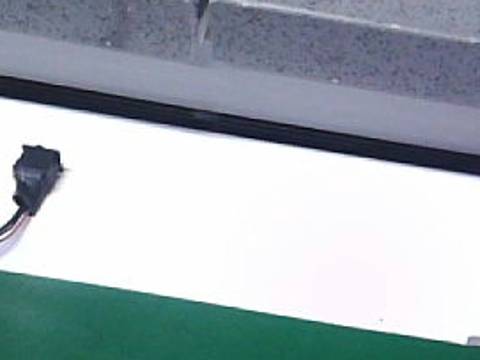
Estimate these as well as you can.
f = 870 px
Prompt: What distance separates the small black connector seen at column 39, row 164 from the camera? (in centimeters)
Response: ~47.7 centimeters.

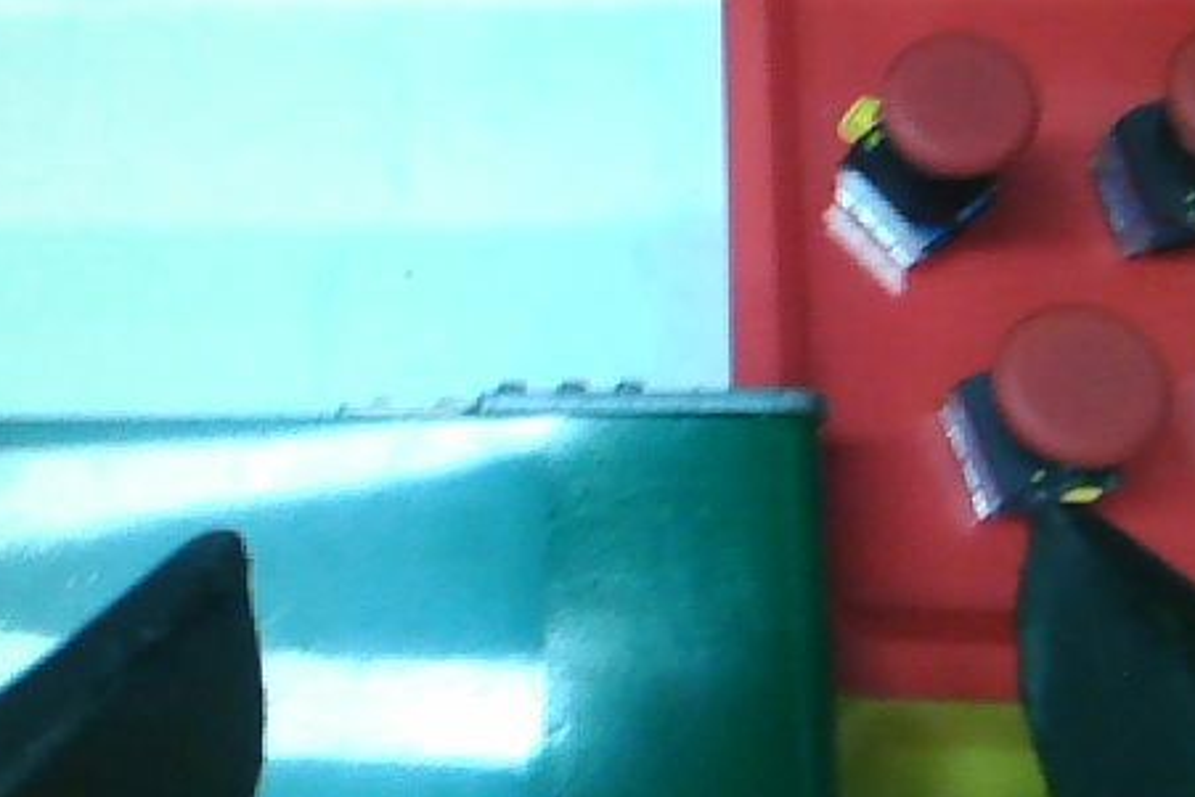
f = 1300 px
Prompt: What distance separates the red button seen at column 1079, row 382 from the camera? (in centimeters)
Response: ~29.0 centimeters.

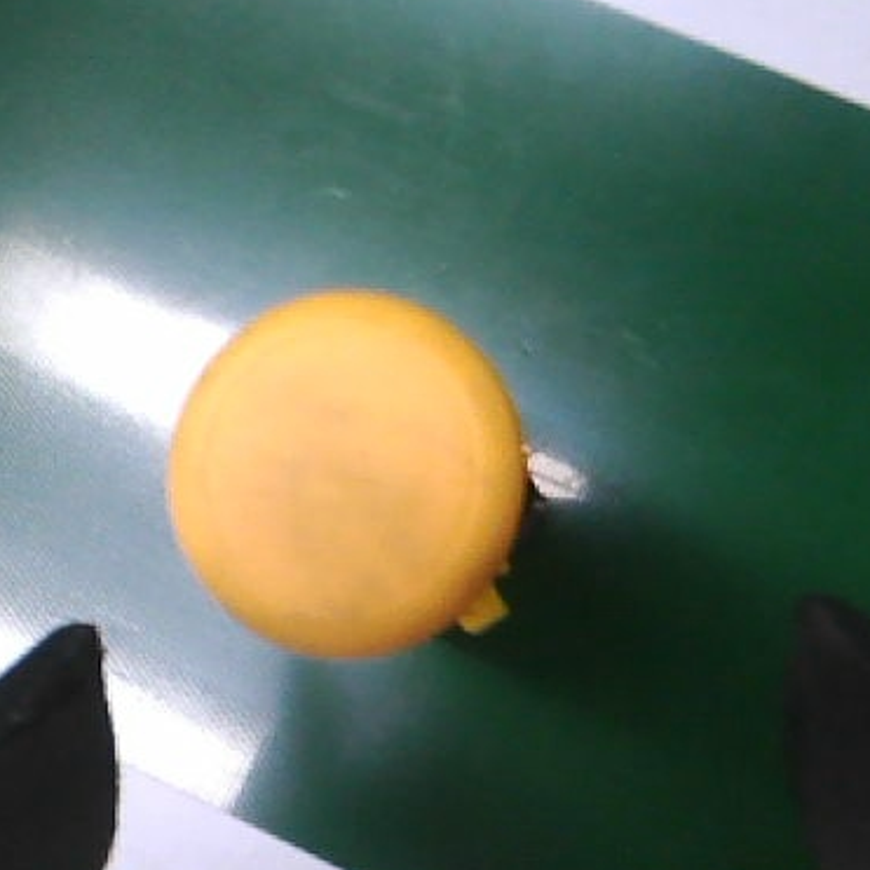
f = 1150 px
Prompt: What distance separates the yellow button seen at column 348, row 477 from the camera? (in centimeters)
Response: ~10.1 centimeters.

